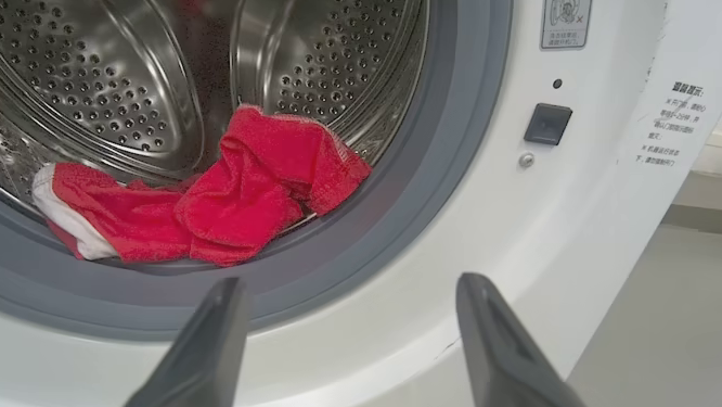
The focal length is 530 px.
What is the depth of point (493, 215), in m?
0.31
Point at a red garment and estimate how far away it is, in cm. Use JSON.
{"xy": [286, 166], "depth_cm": 34.6}
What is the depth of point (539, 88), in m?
0.27
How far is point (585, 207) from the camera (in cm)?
29.6
